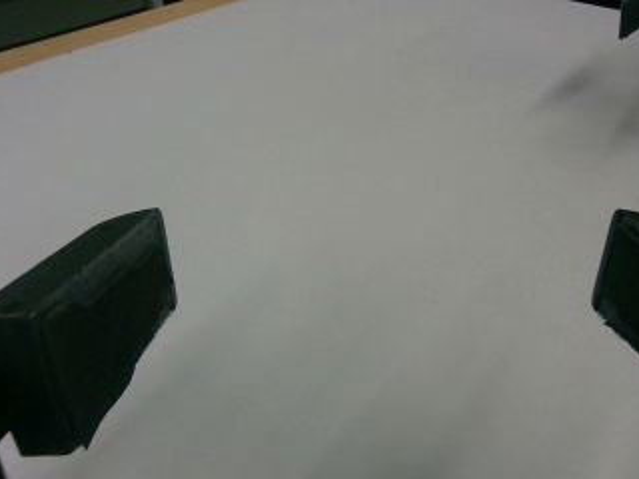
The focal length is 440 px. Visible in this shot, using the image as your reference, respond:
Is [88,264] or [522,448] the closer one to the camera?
[88,264]

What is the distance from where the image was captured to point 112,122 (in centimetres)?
28.6

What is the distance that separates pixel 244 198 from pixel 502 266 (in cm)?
13.3

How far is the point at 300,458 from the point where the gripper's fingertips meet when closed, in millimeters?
79

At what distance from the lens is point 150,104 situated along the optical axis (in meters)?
0.301

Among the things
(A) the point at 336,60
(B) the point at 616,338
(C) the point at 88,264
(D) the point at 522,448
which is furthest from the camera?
(A) the point at 336,60

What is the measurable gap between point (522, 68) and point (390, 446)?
310 mm

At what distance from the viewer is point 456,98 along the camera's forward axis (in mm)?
302

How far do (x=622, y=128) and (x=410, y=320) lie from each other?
21.8cm

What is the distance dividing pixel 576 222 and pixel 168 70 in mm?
301

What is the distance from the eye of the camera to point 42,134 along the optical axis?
278 mm

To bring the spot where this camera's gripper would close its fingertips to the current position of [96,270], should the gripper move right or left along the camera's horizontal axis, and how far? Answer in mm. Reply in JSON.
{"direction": "left", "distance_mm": 53}

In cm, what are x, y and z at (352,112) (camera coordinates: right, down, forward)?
(2.3, -8.5, 29.0)

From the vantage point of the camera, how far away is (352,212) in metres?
0.223

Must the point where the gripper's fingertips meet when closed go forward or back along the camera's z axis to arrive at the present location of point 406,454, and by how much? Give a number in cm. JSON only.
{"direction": "forward", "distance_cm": 2.9}

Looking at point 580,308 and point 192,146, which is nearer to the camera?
point 580,308

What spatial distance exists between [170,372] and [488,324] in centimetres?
12.5

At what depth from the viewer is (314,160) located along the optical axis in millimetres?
254

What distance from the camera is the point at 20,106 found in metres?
0.302

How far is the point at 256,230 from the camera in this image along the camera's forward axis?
0.705ft

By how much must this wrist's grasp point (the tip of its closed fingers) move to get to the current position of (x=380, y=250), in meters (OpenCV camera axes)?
(0.011, 0.003, 0.093)

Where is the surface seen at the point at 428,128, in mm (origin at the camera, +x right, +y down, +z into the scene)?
(71, -72, 276)

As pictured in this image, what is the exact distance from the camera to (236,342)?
17.2 centimetres

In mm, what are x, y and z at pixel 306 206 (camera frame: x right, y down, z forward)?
(-6, -17, 226)

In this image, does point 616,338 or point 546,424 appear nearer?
point 546,424

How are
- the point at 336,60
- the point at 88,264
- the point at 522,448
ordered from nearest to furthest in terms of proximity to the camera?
the point at 88,264, the point at 522,448, the point at 336,60
